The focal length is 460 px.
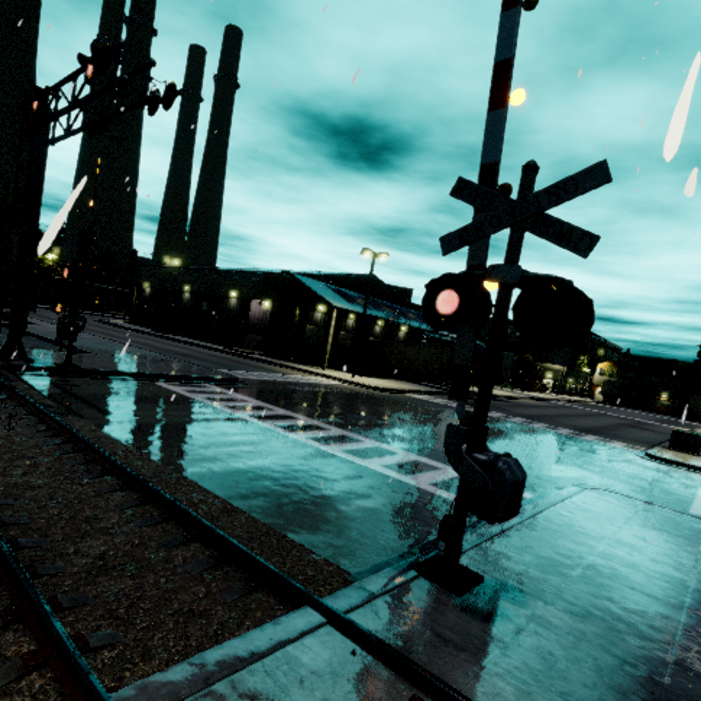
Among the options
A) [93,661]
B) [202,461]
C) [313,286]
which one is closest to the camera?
[93,661]

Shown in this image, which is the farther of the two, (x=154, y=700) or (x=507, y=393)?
(x=507, y=393)

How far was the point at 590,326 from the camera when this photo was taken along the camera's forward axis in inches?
210

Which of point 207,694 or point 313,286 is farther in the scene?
point 313,286

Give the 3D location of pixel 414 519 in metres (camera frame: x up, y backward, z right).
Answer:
(-3.14, -8.38, 1.17)

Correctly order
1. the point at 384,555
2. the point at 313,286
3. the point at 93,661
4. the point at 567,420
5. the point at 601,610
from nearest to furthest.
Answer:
the point at 93,661 < the point at 601,610 < the point at 384,555 < the point at 567,420 < the point at 313,286

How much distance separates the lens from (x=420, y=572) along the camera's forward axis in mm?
5660

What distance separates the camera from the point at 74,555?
4.89 metres

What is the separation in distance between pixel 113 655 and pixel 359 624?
6.90ft

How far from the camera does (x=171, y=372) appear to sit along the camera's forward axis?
20353 millimetres

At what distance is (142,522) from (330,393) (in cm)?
1991

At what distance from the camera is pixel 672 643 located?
5.18 meters

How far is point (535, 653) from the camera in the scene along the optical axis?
4486 millimetres

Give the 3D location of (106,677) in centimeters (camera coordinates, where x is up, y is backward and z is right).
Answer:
(-249, -330, -185)

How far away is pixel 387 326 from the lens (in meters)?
55.1

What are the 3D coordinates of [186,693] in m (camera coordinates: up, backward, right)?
(-2.49, -3.16, -1.19)

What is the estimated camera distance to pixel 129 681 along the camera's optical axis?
3301 millimetres

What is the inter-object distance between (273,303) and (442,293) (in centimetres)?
3865

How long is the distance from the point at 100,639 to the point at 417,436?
1414 centimetres

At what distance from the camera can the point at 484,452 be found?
5.66 meters

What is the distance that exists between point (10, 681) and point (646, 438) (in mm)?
37627

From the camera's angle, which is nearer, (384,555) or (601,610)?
(601,610)

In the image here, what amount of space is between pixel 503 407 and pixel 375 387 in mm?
11478
